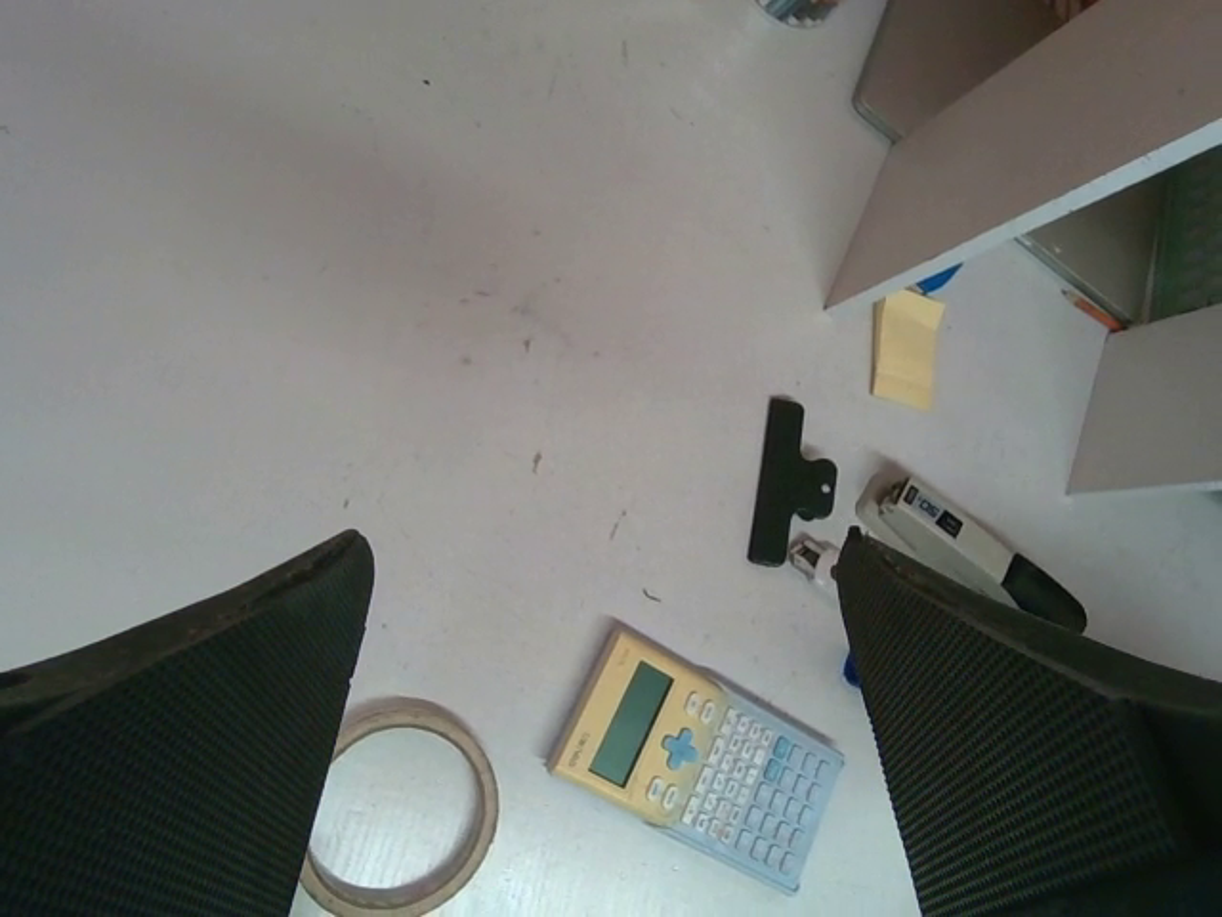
The calculator at 663,740 has a width of 8 cm.
